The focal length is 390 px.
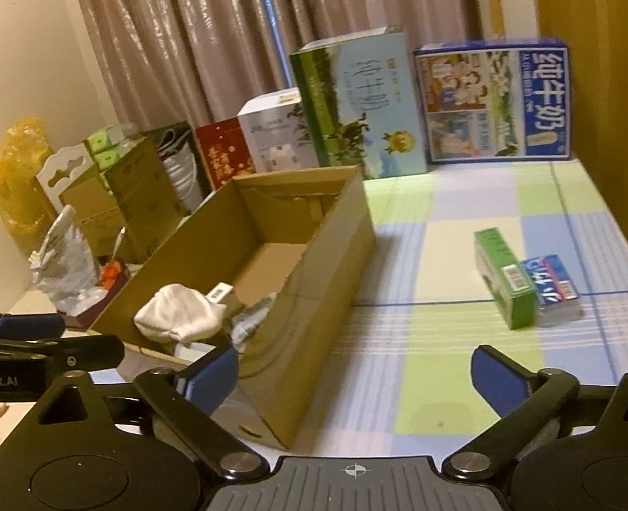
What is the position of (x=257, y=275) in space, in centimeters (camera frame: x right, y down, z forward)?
(-8.7, 3.1, 59.4)

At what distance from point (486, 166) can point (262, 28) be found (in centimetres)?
120.6

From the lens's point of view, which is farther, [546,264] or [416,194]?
[416,194]

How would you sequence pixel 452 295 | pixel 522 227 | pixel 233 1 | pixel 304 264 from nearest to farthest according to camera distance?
pixel 304 264 → pixel 452 295 → pixel 522 227 → pixel 233 1

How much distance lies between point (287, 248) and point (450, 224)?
0.26 meters

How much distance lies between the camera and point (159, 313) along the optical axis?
0.43m

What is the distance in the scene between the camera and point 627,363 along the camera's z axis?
293 millimetres

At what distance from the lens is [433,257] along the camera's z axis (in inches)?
20.50

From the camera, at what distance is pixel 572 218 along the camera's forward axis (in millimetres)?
489

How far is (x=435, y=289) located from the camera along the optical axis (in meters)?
0.47

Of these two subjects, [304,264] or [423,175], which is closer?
[304,264]

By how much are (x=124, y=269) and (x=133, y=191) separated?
0.29 metres

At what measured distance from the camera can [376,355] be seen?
0.42 metres

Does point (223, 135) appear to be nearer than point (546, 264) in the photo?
No

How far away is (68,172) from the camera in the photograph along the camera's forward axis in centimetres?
142.6

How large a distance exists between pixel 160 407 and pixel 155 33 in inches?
76.70

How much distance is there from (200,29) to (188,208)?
82.8cm

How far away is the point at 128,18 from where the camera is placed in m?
1.52

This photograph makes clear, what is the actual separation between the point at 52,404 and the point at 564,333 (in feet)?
1.43

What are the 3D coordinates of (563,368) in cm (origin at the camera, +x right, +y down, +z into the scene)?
(24.6, 11.5, 32.3)

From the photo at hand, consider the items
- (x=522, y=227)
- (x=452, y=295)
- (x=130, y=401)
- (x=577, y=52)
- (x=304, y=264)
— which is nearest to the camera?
(x=130, y=401)

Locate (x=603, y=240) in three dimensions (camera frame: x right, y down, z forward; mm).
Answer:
(397, -21, 435)

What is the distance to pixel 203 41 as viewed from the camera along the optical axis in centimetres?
151.2
